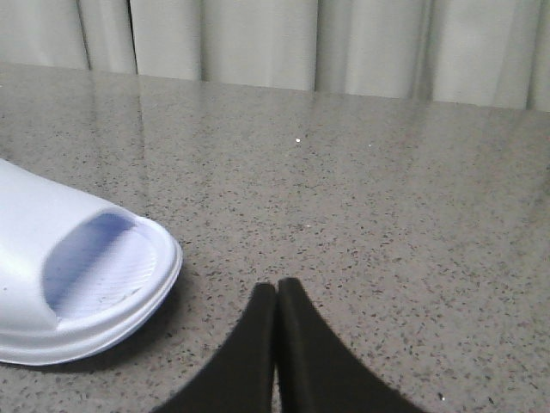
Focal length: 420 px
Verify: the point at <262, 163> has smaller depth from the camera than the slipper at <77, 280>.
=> No.
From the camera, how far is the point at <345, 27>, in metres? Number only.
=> 0.579
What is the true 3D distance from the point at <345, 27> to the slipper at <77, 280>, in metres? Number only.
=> 0.505
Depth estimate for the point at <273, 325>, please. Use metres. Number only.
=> 0.089
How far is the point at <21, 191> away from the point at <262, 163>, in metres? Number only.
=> 0.204
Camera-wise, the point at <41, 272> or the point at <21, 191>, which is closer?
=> point at <41, 272>
